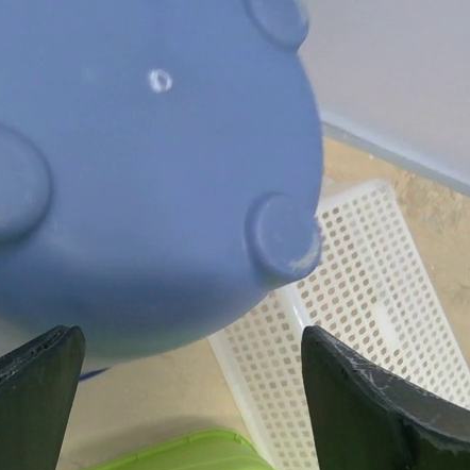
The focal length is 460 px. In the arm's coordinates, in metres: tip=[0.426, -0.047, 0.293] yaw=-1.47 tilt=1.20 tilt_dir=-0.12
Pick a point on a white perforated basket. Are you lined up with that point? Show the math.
White perforated basket: at (365, 297)
Where the gripper would land, going straight down: (148, 345)
Gap right in the image ≈ 0.274 m
Gap up in the image ≈ 0.077 m
Image right, in the arm's axes = (cos(yaw), sin(yaw)) = (cos(-1.47), sin(-1.47)) = (0.101, -0.995)
Image up, in the arm's axes = (-sin(yaw), cos(yaw)) = (0.995, 0.101)
Move = gap right * image right + gap up * image up = 0.274 * (0.101, -0.995) + 0.077 * (0.995, 0.101) = (0.104, -0.265) m
Goal = tip + move = (0.426, -0.047) + (0.104, -0.265) = (0.530, -0.312) m
Length of the move = sqrt(0.104^2 + (-0.265)^2) = 0.285 m
Lined up (within 0.02 m)? 0.285 >= 0.02, so no
